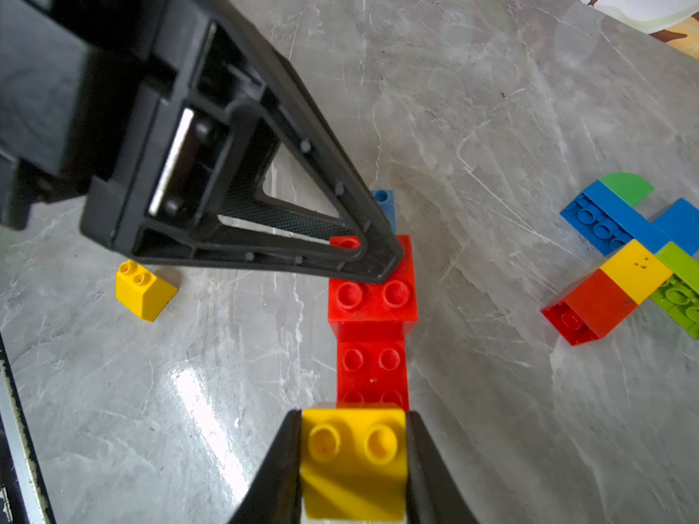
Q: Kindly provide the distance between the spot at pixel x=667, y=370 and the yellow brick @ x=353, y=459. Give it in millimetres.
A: 263
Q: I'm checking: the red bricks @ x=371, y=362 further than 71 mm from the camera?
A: Yes.
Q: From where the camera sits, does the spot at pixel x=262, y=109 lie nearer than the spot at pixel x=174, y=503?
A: Yes.
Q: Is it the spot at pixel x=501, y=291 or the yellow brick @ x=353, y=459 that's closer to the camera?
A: yellow brick @ x=353, y=459
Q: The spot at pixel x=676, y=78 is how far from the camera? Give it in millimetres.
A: 316
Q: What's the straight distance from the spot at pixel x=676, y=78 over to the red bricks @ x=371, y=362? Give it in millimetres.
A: 461
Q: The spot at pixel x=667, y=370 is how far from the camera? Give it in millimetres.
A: 210
